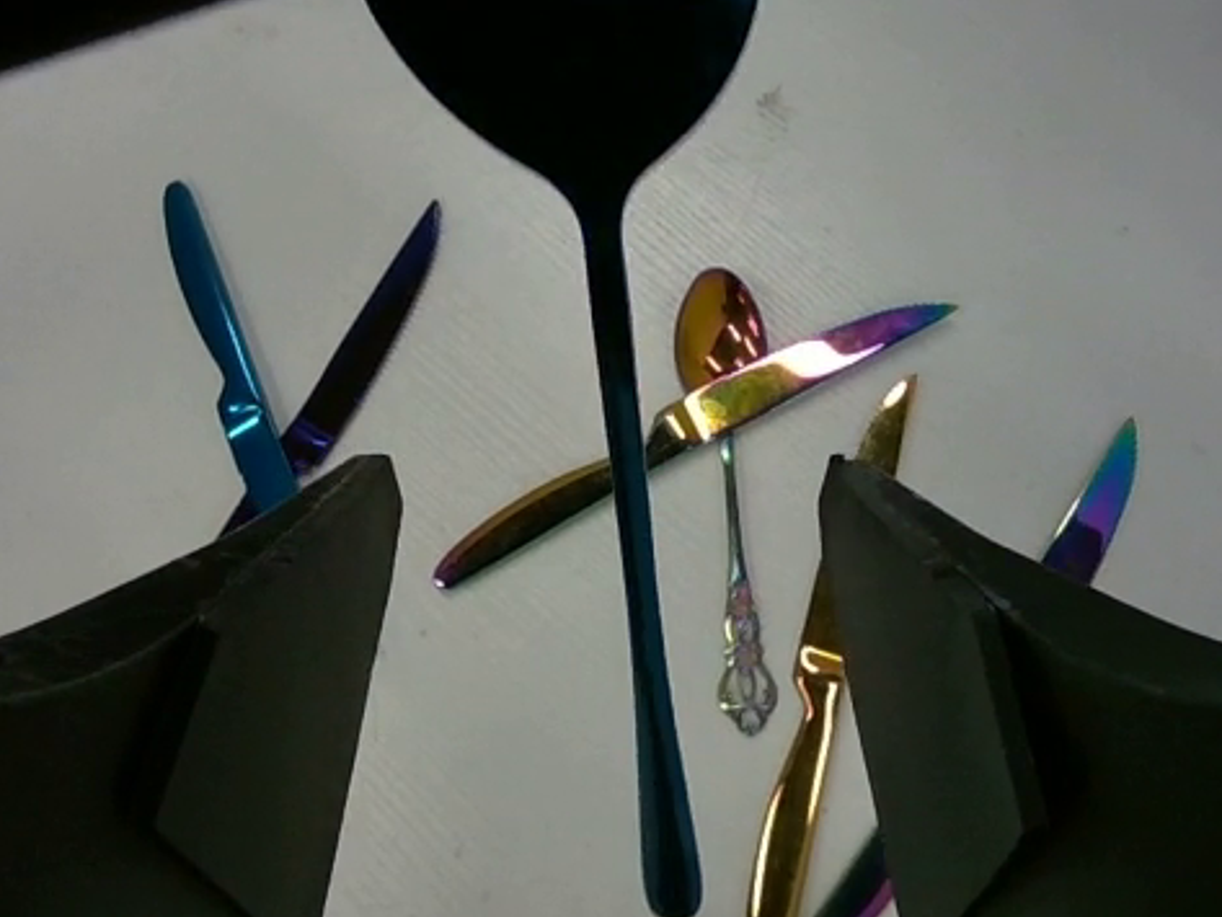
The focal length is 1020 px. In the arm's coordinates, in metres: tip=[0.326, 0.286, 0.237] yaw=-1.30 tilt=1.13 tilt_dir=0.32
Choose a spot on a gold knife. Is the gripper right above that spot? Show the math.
Gold knife: pixel (794, 812)
Going straight down, the gripper lands at: (682, 561)
Offset right in the image ≈ 0.037 m
Offset up in the image ≈ -0.084 m
Image right, in the arm's axes = (cos(yaw), sin(yaw)) = (cos(-1.30), sin(-1.30)) = (0.267, -0.964)
Image up, in the arm's axes = (-sin(yaw), cos(yaw)) = (0.964, 0.267)
Move = offset right · image right + offset up · image up = 0.037 · (0.267, -0.964) + (-0.084) · (0.964, 0.267) = (-0.071, -0.058) m
New position = tip + move = (0.326, 0.286) + (-0.071, -0.058) = (0.255, 0.228) m
Length of the move = √((-0.071)² + (-0.058)²) = 0.092 m
Lined up (within 0.02 m)? 0.092 ≥ 0.02, so no
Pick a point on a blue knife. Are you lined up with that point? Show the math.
Blue knife: pixel (246, 419)
Going straight down, the gripper lands at: (682, 561)
Offset right in the image ≈ -0.170 m
Offset up in the image ≈ 0.056 m
Image right, in the arm's axes = (cos(yaw), sin(yaw)) = (cos(-1.30), sin(-1.30)) = (0.267, -0.964)
Image up, in the arm's axes = (-sin(yaw), cos(yaw)) = (0.964, 0.267)
Move = offset right · image right + offset up · image up = -0.170 · (0.267, -0.964) + 0.056 · (0.964, 0.267) = (0.009, 0.179) m
New position = tip + move = (0.326, 0.286) + (0.009, 0.179) = (0.335, 0.465) m
Length of the move = √(0.009² + 0.179²) = 0.179 m
Lined up (within 0.02 m)? 0.179 ≥ 0.02, so no
